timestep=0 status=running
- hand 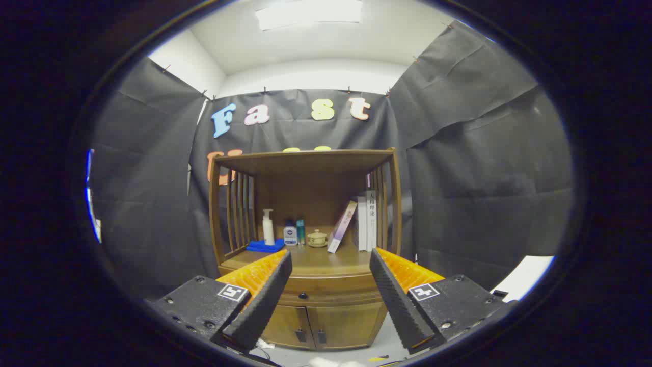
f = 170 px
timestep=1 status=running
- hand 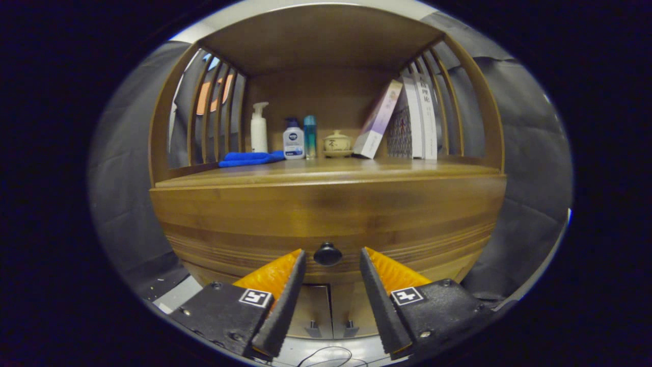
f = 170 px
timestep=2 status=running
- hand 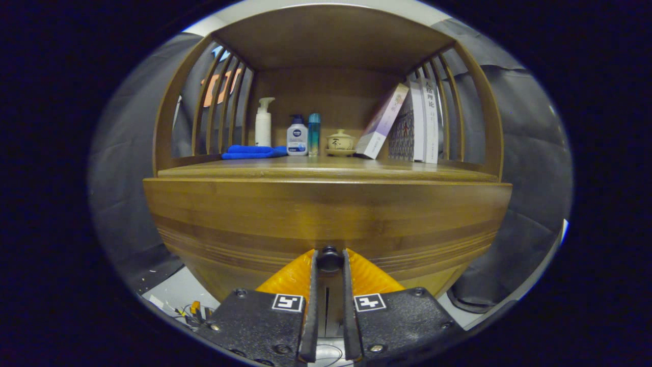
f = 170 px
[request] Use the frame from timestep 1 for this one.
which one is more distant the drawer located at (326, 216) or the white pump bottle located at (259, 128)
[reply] The farther one is the white pump bottle.
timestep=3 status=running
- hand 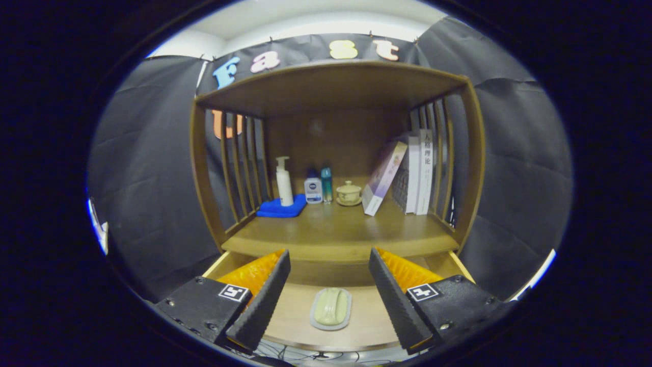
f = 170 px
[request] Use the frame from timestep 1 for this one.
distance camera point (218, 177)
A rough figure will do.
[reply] Approximately 7 inches.
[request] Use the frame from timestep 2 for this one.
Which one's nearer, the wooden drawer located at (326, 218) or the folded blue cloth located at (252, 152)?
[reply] Pretty sure it's the wooden drawer.
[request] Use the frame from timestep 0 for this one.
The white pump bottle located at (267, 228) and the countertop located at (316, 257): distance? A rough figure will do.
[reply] Somewhere around 11 inches.
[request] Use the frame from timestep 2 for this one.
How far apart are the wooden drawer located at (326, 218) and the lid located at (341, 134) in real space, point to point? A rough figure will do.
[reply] It comes to 14 inches.
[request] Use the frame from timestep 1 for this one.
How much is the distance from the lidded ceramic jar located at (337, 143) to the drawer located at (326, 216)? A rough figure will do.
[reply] roughly 12 inches
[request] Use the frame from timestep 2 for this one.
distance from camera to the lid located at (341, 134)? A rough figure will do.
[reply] Somewhere near 17 inches.
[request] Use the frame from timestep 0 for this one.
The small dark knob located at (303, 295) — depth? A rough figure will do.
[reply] 15 inches or so.
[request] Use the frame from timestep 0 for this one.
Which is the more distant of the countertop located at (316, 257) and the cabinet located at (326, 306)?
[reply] The more distant is the countertop.
